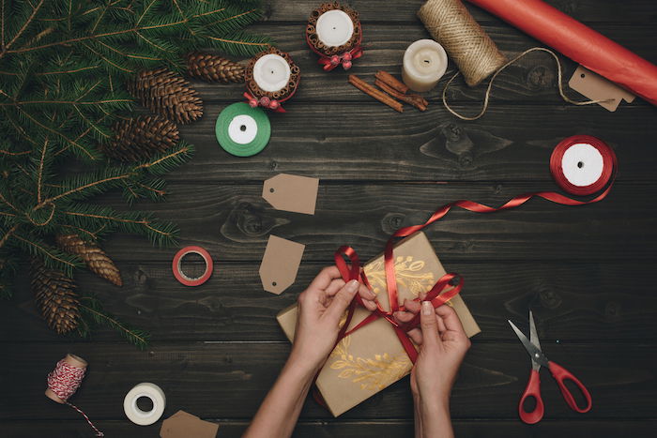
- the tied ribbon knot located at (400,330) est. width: 6.8 in.
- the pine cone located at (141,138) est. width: 2.3 in.
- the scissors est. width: 3.2 in.
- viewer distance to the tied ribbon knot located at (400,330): 32.2 in.
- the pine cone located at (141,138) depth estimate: 32.1 in.
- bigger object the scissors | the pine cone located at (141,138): The scissors.
